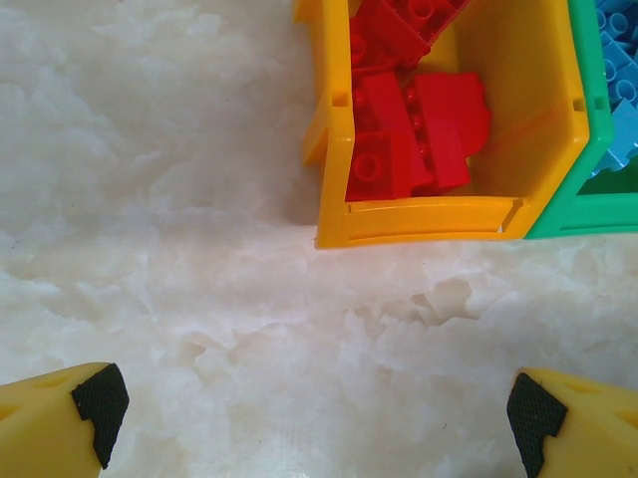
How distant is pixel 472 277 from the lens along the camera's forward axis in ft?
0.801

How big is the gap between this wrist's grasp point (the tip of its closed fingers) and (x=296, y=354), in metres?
0.128

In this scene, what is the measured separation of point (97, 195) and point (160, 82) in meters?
0.073

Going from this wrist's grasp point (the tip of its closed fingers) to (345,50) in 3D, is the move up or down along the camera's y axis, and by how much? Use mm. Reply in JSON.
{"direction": "up", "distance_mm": 113}

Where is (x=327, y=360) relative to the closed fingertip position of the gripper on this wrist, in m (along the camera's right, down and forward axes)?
(0.008, 0.033, 0.127)

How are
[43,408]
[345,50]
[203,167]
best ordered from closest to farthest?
[43,408]
[345,50]
[203,167]

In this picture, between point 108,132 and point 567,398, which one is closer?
point 567,398

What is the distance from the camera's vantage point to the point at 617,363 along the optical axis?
25.8 centimetres

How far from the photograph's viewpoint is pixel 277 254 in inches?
8.75

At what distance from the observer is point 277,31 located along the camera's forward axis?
237 mm

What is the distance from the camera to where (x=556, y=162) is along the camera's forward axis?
0.183 metres

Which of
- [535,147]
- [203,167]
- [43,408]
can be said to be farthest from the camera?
[203,167]

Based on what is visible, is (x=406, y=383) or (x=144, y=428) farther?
(x=406, y=383)

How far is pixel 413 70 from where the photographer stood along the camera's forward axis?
0.799ft

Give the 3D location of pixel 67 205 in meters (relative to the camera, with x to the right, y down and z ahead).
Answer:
(-0.128, -0.019, 0.204)

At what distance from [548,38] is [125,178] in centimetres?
22.3

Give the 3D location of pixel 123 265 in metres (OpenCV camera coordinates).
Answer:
(-0.100, 0.012, 0.206)

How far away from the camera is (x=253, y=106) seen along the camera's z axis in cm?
22.9

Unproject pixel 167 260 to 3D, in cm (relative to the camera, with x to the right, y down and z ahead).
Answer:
(-7.8, 1.0, 21.0)

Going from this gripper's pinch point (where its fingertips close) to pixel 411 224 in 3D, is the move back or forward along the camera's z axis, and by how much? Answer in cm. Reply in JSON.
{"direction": "forward", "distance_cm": 10.3}

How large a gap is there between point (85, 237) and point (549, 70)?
244mm

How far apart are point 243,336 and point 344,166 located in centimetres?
10.9

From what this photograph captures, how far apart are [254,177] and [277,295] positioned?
6.8 cm

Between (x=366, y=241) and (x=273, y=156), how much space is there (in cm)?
7.6

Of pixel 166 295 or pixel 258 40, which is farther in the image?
pixel 258 40

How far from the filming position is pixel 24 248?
0.197m

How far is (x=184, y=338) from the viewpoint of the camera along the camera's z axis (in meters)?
0.208
